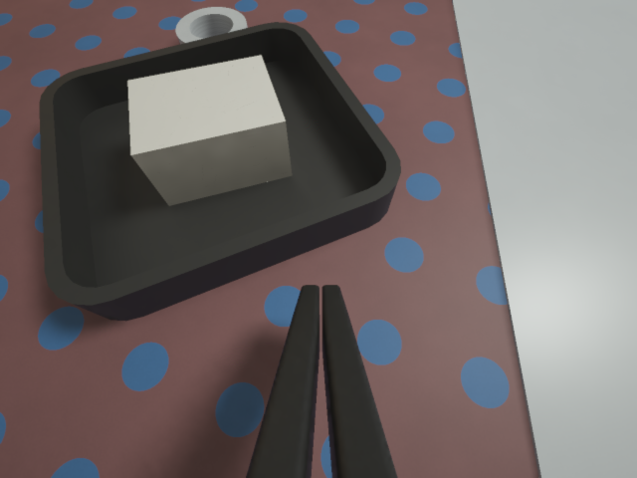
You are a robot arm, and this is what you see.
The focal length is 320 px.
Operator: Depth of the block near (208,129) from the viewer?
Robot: 14.9 centimeters
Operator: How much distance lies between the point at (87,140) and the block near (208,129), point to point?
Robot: 10.9 centimeters
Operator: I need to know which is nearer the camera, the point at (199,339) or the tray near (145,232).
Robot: the point at (199,339)
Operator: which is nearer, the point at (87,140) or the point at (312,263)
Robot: the point at (312,263)
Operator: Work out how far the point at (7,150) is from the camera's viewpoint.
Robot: 20.1 centimeters
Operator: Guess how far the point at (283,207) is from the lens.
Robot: 17.6 centimeters
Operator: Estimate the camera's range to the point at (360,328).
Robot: 14.8 centimeters
